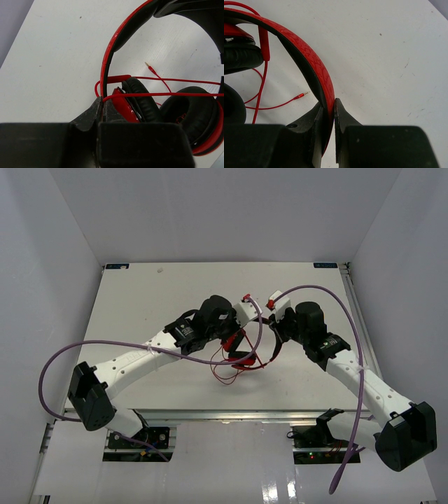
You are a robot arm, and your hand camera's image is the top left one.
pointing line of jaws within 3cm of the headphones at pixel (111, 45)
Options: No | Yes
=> No
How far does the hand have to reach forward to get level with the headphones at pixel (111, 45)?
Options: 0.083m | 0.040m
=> 0.040m
